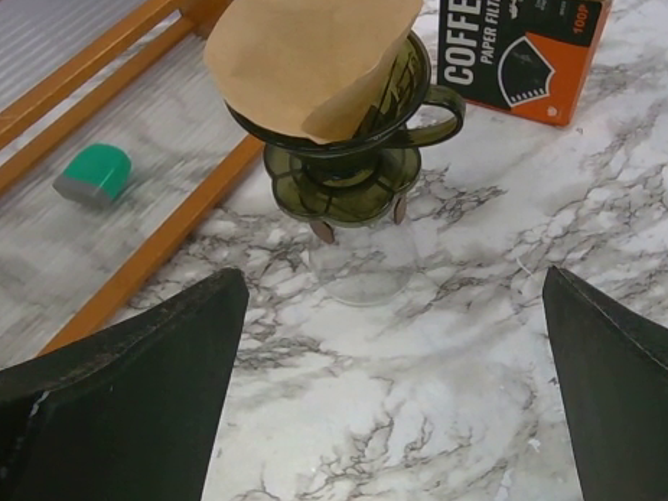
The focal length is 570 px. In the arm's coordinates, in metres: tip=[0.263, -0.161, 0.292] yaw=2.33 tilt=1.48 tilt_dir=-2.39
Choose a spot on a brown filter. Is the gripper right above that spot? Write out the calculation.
Brown filter: at (308, 36)
Going straight down, the gripper lands at: (407, 477)
Gap right in the image ≈ -0.049 m
Gap up in the image ≈ 0.164 m
Image right, in the arm's axes = (cos(yaw), sin(yaw)) = (cos(2.33), sin(2.33)) = (-0.688, 0.725)
Image up, in the arm's axes = (-sin(yaw), cos(yaw)) = (-0.725, -0.688)
Move = gap right × image right + gap up × image up = -0.049 × (-0.688, 0.725) + 0.164 × (-0.725, -0.688) = (-0.085, -0.148) m
Target = tip + move = (0.263, -0.161) + (-0.085, -0.148) = (0.178, -0.309) m
Length of the move = √((-0.085)² + (-0.148)²) = 0.171 m
Lined up (within 0.02 m)? 0.171 ≥ 0.02, so no
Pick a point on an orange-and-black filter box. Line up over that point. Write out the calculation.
Orange-and-black filter box: at (524, 46)
Going straight down, the gripper lands at: (407, 477)
Gap right in the image ≈ 0.099 m
Gap up in the image ≈ 0.325 m
Image right, in the arm's axes = (cos(yaw), sin(yaw)) = (cos(2.33), sin(2.33)) = (-0.688, 0.725)
Image up, in the arm's axes = (-sin(yaw), cos(yaw)) = (-0.725, -0.688)
Move = gap right × image right + gap up × image up = 0.099 × (-0.688, 0.725) + 0.325 × (-0.725, -0.688) = (-0.304, -0.152) m
Target = tip + move = (0.263, -0.161) + (-0.304, -0.152) = (-0.041, -0.313) m
Length of the move = √((-0.304)² + (-0.152)²) = 0.340 m
Lined up before moving (within 0.02 m)? 0.340 ≥ 0.02, so no
